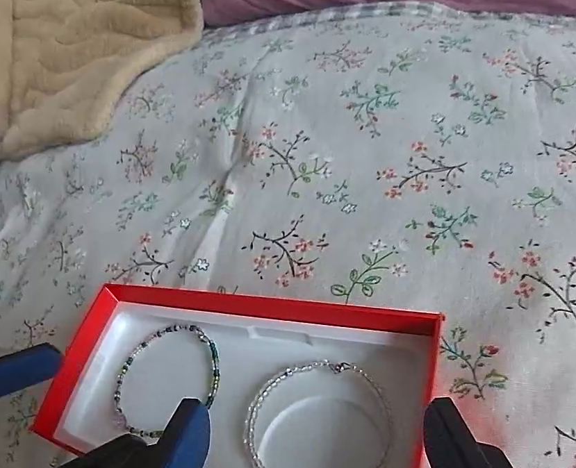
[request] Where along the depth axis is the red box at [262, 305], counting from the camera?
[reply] 189 mm
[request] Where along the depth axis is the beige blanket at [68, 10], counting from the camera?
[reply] 611 mm
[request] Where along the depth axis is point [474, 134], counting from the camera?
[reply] 282 mm
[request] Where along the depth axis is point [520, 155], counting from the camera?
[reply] 261 mm
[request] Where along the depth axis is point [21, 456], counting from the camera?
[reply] 216 mm
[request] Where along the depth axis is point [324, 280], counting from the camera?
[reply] 247 mm
